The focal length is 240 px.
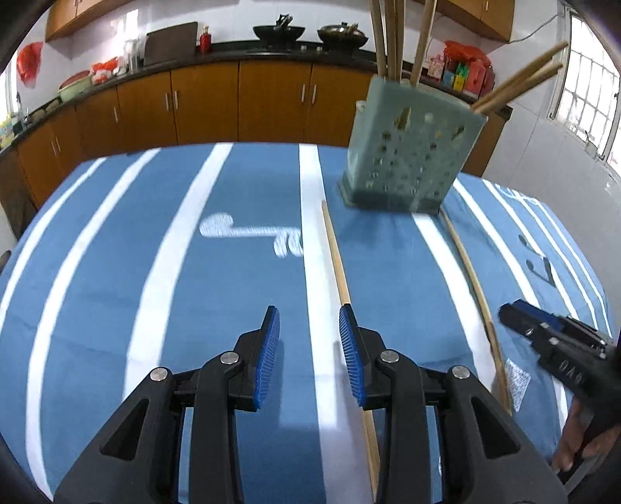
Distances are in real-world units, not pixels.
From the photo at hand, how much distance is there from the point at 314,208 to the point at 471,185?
340 millimetres

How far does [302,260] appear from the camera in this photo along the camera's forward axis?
199mm

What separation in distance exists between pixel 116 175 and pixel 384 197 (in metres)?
0.381

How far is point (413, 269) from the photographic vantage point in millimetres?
207

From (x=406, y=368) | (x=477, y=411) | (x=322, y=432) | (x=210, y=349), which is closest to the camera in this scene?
(x=477, y=411)

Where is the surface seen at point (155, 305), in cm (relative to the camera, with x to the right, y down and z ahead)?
(-11.7, 4.1, 15.1)

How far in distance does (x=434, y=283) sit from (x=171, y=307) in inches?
8.69

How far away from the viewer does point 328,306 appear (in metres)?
0.173

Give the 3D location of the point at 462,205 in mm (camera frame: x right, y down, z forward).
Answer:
(233, -71, 307)

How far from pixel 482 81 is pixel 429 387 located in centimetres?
213.0

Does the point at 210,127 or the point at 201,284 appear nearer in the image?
the point at 201,284

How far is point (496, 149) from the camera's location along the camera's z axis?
54.01 inches

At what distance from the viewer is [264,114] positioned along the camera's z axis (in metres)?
1.151

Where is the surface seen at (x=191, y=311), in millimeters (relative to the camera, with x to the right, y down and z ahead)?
(-86, 43, 154)

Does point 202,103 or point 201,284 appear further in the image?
point 202,103

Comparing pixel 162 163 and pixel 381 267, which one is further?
pixel 162 163

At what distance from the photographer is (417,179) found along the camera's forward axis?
236 mm

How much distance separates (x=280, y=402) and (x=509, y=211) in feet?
1.591

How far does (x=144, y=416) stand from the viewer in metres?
0.048

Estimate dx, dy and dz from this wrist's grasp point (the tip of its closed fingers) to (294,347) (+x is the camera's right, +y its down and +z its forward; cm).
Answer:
(-1.0, 2.8, 1.8)

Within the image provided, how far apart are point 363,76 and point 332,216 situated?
1245mm

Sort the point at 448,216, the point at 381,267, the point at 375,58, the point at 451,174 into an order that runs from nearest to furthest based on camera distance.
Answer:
the point at 381,267
the point at 451,174
the point at 448,216
the point at 375,58

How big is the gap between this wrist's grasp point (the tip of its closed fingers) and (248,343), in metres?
0.047

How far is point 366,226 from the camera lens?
0.239 meters

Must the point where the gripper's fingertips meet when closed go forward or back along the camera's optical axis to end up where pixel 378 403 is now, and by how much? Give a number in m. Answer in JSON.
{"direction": "back", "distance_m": 0.066}

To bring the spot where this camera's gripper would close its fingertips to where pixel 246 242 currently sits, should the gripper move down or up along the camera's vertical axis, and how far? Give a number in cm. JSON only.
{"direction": "up", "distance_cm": 4.3}

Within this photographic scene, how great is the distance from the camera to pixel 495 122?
3.948 feet
